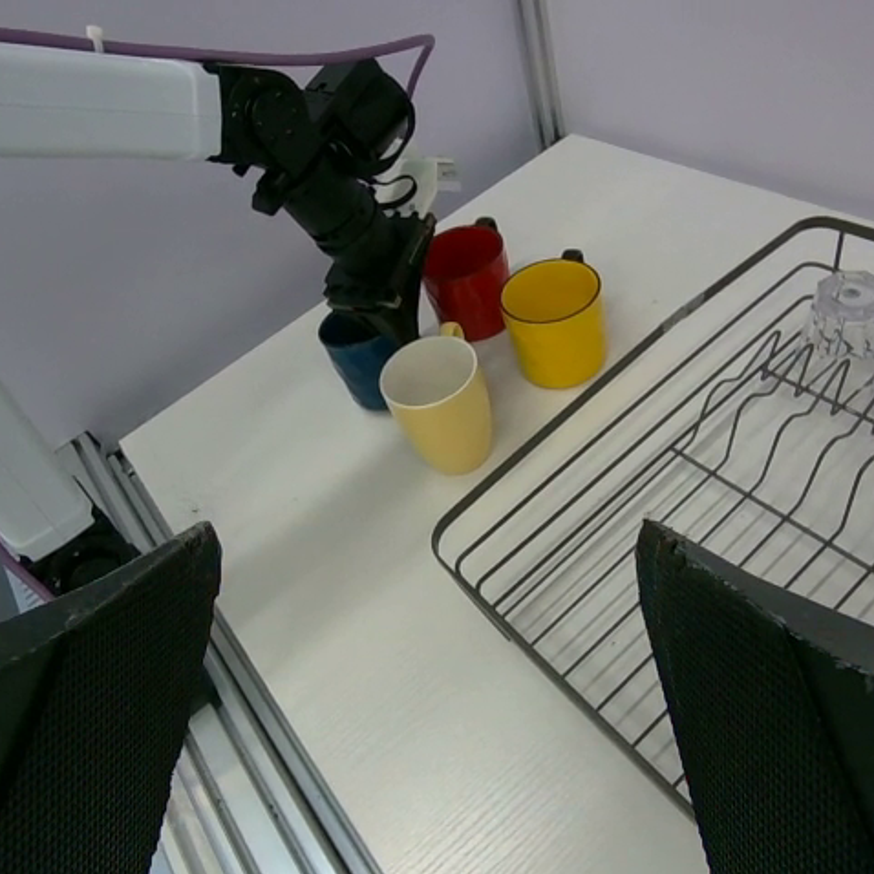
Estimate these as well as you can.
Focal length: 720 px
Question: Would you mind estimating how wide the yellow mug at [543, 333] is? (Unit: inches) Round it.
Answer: ~3 in.

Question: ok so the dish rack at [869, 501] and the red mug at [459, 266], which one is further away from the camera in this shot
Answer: The red mug.

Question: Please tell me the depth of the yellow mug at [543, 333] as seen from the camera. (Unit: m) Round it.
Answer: ~0.60 m.

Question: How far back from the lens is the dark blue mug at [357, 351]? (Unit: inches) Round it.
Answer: ~25 in.

